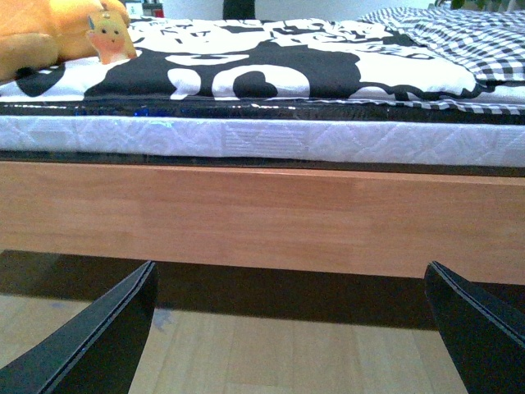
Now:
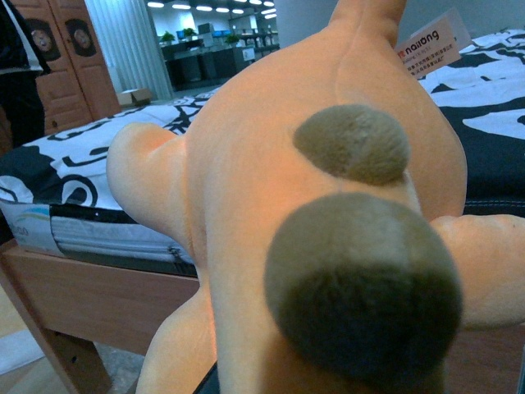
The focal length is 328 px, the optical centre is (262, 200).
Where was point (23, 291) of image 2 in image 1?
out of view
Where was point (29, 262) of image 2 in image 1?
out of view
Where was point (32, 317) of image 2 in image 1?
out of view
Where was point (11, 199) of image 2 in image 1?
out of view
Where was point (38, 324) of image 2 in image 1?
out of view
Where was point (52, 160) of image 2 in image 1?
out of view
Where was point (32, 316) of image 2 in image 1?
out of view
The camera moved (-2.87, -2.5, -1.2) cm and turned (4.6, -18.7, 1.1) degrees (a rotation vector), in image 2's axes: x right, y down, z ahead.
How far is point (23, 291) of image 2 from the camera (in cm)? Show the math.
Match in image 1: out of view, so can't triangulate
Estimated depth: about 57.2 cm
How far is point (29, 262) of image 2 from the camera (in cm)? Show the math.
Match in image 1: out of view, so can't triangulate
Estimated depth: about 52.3 cm
